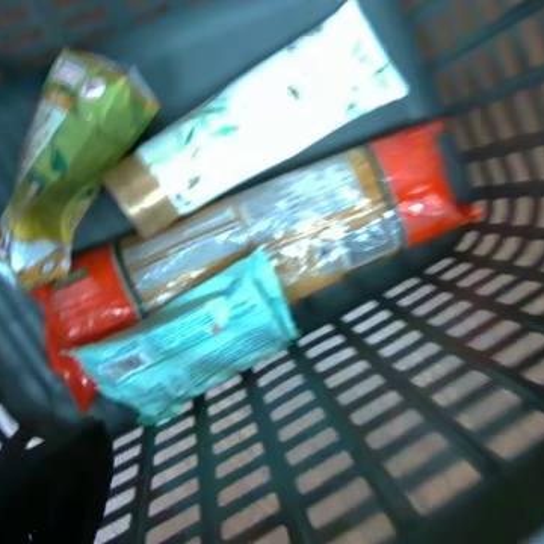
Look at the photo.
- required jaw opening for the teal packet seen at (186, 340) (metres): 0.061
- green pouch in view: true
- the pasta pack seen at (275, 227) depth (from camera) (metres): 0.325
